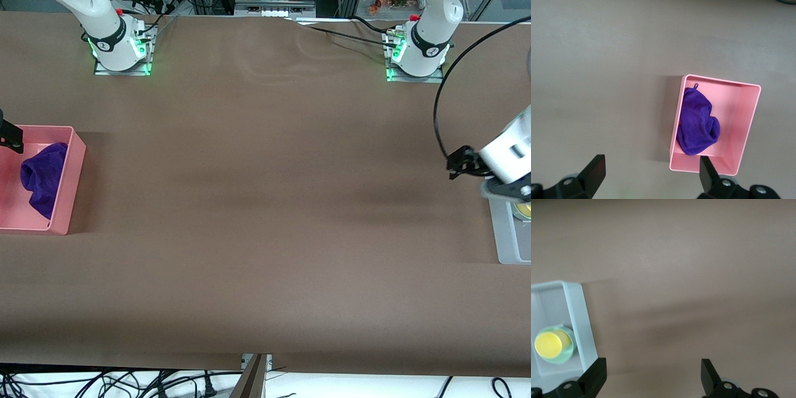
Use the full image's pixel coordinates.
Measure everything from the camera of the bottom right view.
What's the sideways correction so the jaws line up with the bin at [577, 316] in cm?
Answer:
23.0 centimetres left, more or less.
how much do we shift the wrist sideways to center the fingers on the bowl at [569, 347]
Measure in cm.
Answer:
28.8 centimetres left, roughly.
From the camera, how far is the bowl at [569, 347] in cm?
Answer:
Roughly 49.6 centimetres from the viewpoint.
